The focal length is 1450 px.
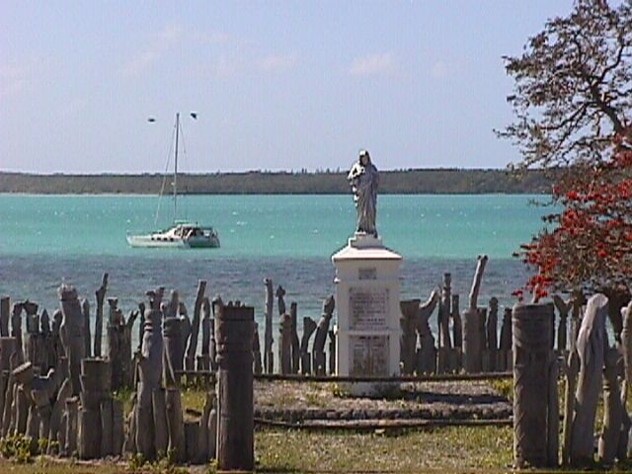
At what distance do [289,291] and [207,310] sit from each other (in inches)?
948

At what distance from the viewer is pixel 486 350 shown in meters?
20.1

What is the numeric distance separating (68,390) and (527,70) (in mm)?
10473

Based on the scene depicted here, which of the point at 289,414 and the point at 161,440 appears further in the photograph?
the point at 289,414

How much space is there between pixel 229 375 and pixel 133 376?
6325 mm

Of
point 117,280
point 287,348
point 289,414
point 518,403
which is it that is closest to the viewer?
point 518,403

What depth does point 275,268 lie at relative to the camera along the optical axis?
57531 millimetres

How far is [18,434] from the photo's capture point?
13.8m

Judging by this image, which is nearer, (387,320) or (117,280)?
(387,320)

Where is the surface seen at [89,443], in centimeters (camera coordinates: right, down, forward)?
(-207, 189, 1318)

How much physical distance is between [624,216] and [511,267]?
122 ft

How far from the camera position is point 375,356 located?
1777cm

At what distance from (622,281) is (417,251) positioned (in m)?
50.1

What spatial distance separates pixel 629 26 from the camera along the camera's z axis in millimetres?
21547

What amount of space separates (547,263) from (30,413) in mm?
9105

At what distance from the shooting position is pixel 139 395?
13.1m

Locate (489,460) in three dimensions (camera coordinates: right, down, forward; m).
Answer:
(1.60, 2.07, 13.39)

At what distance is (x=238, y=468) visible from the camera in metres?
12.4

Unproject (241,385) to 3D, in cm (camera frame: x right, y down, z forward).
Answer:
(-64, 127, 1238)

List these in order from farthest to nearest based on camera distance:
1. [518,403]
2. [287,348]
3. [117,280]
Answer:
[117,280] > [287,348] > [518,403]

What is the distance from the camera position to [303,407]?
1650cm

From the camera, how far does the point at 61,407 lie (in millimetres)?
13594

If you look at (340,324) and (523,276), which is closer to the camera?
(340,324)
